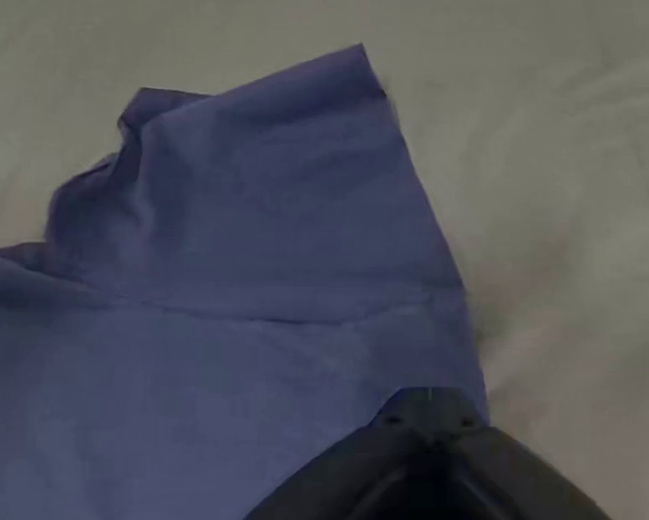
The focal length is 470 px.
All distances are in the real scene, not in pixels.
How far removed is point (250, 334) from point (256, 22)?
259 millimetres

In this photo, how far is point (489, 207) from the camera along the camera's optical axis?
0.203 meters

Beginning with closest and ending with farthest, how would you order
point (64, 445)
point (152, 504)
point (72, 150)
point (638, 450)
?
point (638, 450), point (152, 504), point (64, 445), point (72, 150)

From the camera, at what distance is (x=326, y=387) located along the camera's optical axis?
17.8 centimetres

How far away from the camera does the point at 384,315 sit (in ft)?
0.612

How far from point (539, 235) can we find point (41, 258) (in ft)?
0.857

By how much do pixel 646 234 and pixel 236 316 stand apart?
0.182 meters

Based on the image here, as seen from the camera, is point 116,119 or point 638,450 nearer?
point 638,450

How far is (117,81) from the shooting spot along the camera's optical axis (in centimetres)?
35.0

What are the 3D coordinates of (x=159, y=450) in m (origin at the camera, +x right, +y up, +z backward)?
(-0.072, -0.080, -0.188)

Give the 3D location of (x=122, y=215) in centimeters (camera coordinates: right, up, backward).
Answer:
(-10.9, 2.0, -24.3)

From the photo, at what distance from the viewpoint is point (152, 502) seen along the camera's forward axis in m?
0.178

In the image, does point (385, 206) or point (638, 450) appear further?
point (385, 206)

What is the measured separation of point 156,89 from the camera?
1.044ft

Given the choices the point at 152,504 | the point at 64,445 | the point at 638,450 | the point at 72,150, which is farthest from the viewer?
the point at 72,150

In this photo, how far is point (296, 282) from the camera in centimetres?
20.2

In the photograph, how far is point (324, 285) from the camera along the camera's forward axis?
0.198m

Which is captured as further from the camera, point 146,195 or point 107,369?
point 146,195

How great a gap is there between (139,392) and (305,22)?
0.270m

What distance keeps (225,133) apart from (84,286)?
11.1 cm

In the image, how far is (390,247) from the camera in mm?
204

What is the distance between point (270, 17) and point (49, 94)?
21.9 cm

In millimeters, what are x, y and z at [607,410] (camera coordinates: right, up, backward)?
(100, -60, -148)
